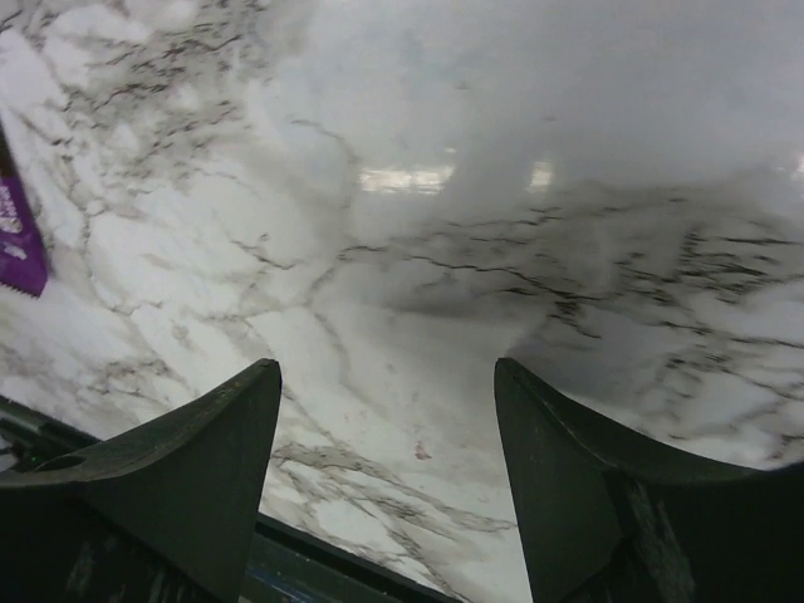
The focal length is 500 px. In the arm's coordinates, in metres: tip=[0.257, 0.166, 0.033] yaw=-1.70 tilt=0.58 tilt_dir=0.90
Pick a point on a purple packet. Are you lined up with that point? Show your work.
Purple packet: at (23, 264)
Going straight down, the gripper lands at: (415, 335)
Error right in the image ≈ -0.233 m
Error up in the image ≈ -0.027 m (measured in the arm's xy plane; from this camera angle, the point appears above the landing spot)
Image right, in the arm's axes = (cos(yaw), sin(yaw)) = (cos(-1.70), sin(-1.70)) = (-0.129, -0.992)
Image up, in the arm's axes = (-sin(yaw), cos(yaw)) = (0.992, -0.129)
Move = error right × image right + error up × image up = -0.233 × (-0.129, -0.992) + (-0.027) × (0.992, -0.129) = (0.003, 0.235) m
Goal = tip + move = (0.257, 0.166) + (0.003, 0.235) = (0.260, 0.401) m
Distance to move = √(0.003² + 0.235²) = 0.235 m
Lined up (within 0.02 m)? 0.235 ≥ 0.02, so no
